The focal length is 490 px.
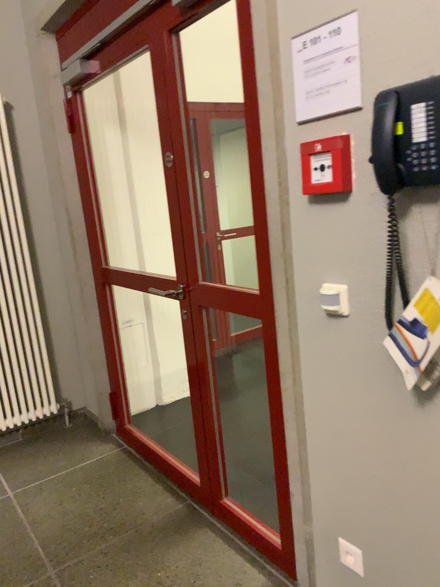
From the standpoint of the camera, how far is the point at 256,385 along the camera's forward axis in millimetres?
3648

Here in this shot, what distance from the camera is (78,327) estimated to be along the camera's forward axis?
3.25m

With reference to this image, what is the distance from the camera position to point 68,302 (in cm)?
325

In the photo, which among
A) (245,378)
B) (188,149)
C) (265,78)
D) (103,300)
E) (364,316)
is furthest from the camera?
(245,378)

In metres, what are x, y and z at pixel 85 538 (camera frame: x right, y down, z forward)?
(-0.59, 1.11, 2.13)

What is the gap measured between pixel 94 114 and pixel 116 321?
1296 millimetres

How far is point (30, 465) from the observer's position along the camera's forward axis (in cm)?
281

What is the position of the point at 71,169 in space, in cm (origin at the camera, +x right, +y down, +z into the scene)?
(-87, -69, 285)

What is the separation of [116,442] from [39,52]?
2.35 meters

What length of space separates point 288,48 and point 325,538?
1444 mm

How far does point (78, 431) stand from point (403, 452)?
2439 millimetres

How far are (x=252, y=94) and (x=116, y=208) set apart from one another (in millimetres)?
1893

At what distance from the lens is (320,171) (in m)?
1.23

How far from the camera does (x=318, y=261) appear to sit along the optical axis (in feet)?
4.39

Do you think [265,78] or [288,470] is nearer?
[265,78]

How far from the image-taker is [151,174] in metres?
3.21

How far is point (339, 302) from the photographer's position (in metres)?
1.28

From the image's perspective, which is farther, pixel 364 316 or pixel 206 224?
pixel 206 224

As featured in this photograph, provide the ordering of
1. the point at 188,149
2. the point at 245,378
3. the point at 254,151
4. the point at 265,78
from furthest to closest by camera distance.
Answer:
the point at 245,378 → the point at 188,149 → the point at 254,151 → the point at 265,78

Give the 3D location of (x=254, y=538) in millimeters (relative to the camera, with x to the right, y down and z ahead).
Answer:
(143, 1018, 1962)

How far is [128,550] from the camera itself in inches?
80.5

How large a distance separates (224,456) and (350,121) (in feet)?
6.73

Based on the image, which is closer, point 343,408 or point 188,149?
point 343,408
